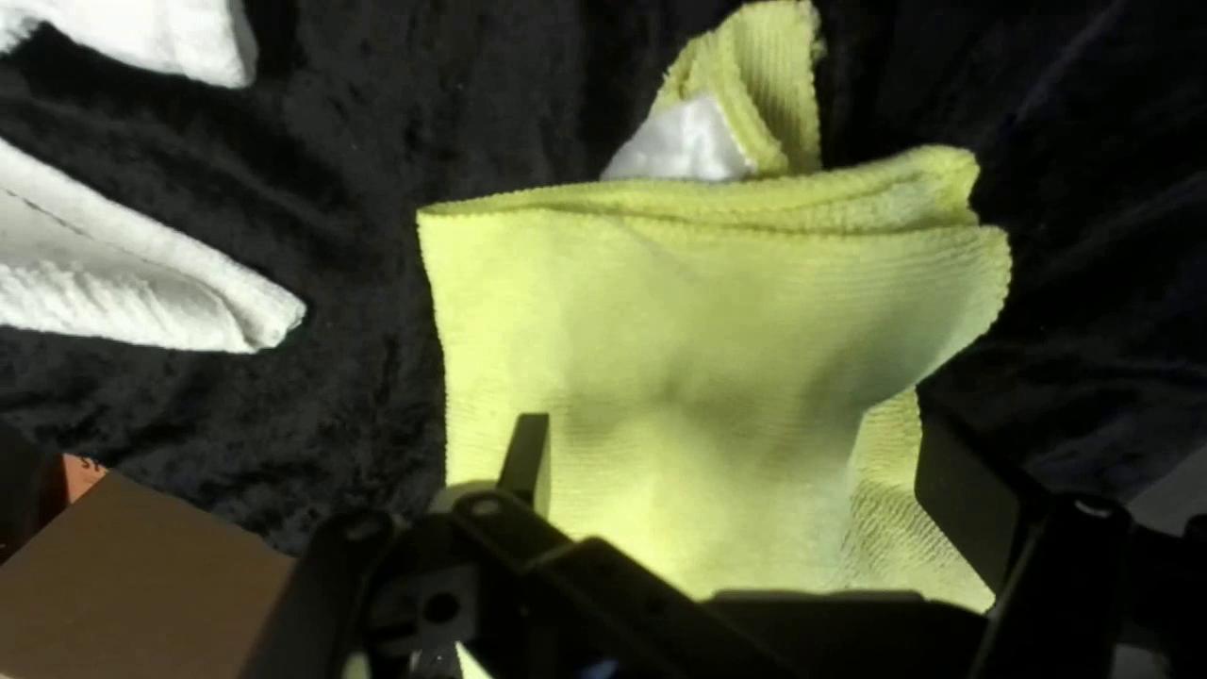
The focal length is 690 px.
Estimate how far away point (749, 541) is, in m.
0.170
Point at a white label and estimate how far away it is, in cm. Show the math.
Position in the image: (683, 140)
Edges: (677, 179), (678, 104)
Size in the image = √((678 − 677)² + (179 − 104)²) = 75 px
True size ≈ 1.5 cm
Distance from the camera = focal length × true size ÷ size in the image = 690 × 1.5 ÷ 75 = 13.8 cm
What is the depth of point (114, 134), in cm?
18.7
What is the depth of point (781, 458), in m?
0.161
